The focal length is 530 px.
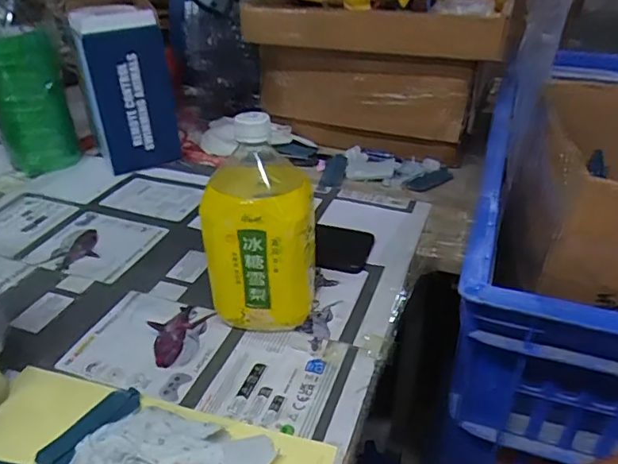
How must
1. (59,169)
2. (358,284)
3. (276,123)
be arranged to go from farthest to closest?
(276,123)
(59,169)
(358,284)

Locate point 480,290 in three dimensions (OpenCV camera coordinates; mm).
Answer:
(134, 46, 413)

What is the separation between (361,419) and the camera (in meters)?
0.421

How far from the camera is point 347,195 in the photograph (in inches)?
29.92

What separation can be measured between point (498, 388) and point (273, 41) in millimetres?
569

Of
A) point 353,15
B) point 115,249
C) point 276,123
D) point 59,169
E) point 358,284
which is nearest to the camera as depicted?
point 358,284

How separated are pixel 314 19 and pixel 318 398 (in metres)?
0.498

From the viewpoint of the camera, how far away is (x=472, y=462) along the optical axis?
1.819 feet

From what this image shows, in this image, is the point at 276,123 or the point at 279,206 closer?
the point at 279,206

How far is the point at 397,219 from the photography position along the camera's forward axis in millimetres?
700

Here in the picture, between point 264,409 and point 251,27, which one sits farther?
point 251,27

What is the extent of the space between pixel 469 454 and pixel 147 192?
0.521m

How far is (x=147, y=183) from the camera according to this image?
2.515ft

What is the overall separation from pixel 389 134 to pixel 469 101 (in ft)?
0.421

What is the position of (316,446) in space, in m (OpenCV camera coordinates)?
(0.005, 0.163, 0.400)

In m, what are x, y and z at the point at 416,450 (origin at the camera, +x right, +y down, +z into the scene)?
(0.239, 0.487, 1.175)

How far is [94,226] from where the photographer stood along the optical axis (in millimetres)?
670

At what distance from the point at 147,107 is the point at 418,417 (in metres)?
0.910

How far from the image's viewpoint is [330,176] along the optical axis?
796 millimetres

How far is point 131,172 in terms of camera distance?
79.4 centimetres

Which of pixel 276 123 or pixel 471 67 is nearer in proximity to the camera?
pixel 471 67

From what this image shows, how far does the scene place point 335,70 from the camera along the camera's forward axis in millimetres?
782

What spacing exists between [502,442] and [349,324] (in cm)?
17.8
